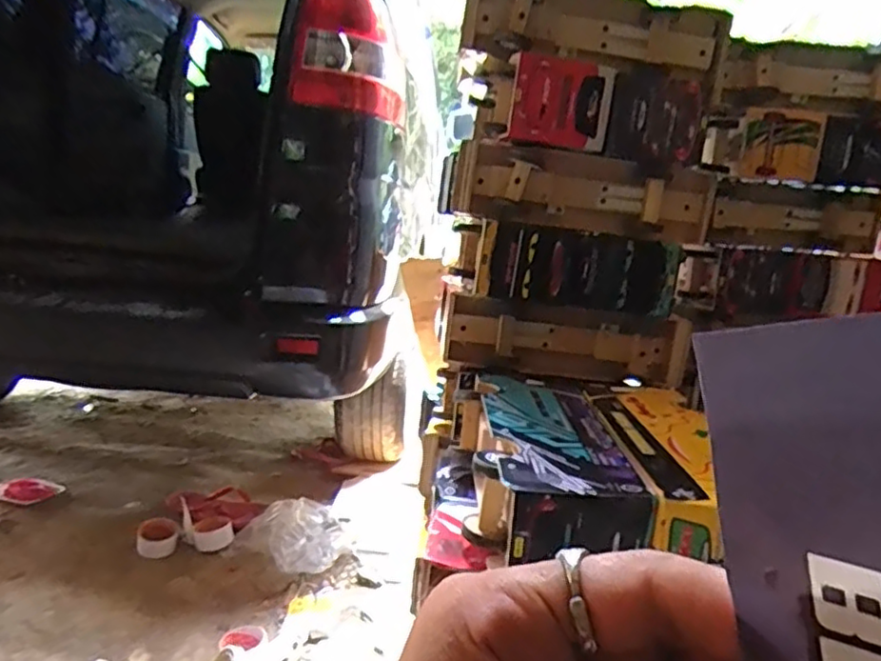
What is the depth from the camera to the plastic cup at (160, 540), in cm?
142.9
